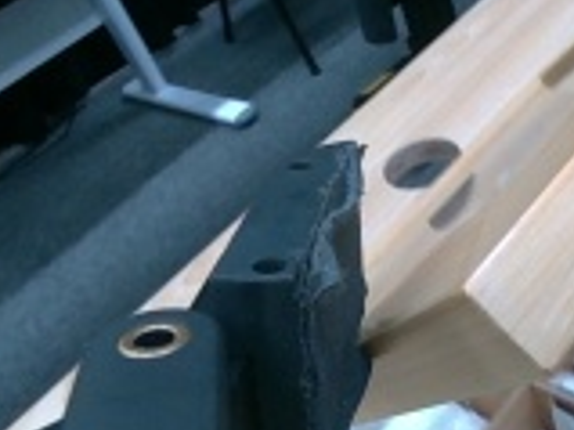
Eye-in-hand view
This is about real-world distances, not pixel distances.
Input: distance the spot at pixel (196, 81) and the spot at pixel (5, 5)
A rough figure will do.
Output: ~0.5 m
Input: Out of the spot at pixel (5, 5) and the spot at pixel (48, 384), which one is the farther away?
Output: The spot at pixel (5, 5) is the more distant one.
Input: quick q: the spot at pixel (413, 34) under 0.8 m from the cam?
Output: No
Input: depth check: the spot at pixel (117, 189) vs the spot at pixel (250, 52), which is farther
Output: The spot at pixel (250, 52) is further away.
